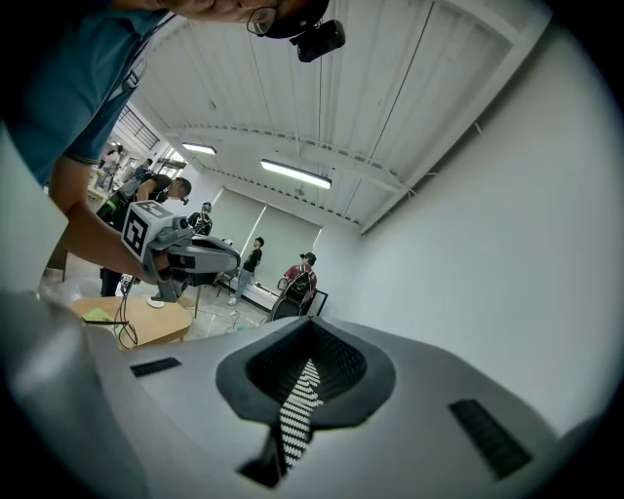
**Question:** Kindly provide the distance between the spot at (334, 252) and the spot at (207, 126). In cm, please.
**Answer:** 364.6 cm

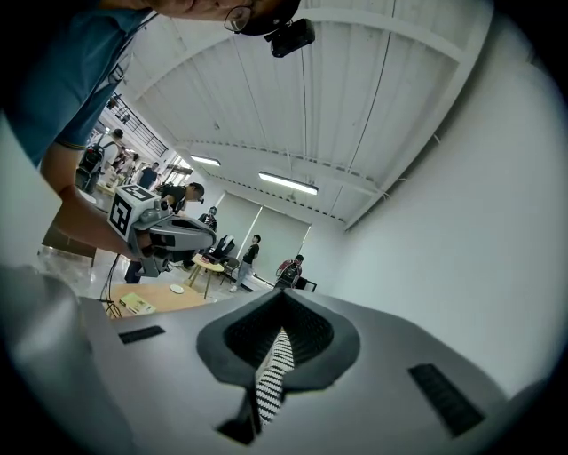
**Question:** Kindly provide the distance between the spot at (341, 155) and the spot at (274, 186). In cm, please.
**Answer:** 200.9 cm

